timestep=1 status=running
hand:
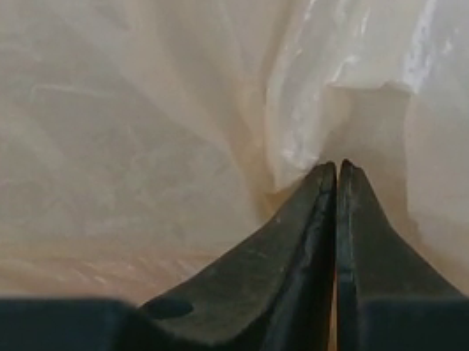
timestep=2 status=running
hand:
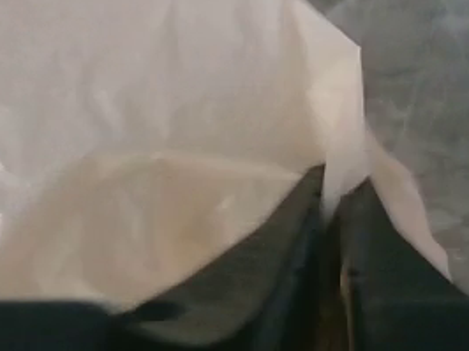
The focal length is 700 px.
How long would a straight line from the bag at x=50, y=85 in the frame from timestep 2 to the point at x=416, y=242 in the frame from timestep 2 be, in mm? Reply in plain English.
The vector from the bag at x=50, y=85 in the frame from timestep 2 to the point at x=416, y=242 in the frame from timestep 2 has a length of 110 millimeters.
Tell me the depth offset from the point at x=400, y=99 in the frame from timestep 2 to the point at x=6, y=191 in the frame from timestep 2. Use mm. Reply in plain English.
The range offset of the point at x=6, y=191 in the frame from timestep 2 beyond the point at x=400, y=99 in the frame from timestep 2 is 40 millimeters.
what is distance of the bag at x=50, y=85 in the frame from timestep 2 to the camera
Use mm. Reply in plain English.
From the lens, the bag at x=50, y=85 in the frame from timestep 2 is about 199 millimeters away.
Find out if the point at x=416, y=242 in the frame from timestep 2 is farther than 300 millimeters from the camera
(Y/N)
N.
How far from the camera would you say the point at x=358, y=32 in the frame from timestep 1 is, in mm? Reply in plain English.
Seen from the camera, the point at x=358, y=32 in the frame from timestep 1 lies at a depth of 175 millimeters.
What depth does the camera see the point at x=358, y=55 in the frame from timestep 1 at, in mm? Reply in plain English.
The range from the camera to the point at x=358, y=55 in the frame from timestep 1 is 174 millimeters.
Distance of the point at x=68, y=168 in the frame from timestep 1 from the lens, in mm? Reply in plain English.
The estimated depth of the point at x=68, y=168 in the frame from timestep 1 from the camera is 226 millimeters.
